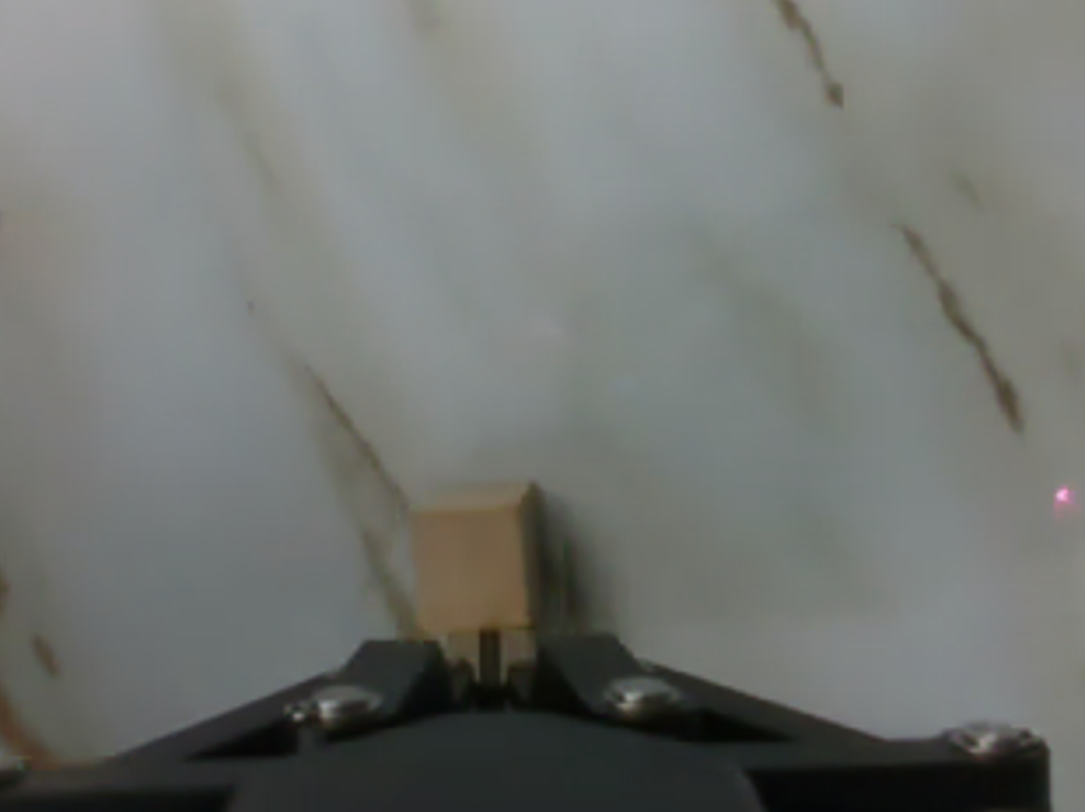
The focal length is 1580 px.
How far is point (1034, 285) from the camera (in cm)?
26.1
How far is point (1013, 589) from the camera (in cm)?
26.3
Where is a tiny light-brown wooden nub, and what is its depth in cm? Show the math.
Position in the image: (481, 523)
Endpoints: (414, 560), (537, 560)
Span in the image = 537 - 414 = 123 px
Real span ~ 2.0 cm
Depth = focal length * real span / span in the image = 1580 * 2.0 / 123 = 25.7 cm
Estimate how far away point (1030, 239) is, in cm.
26.1
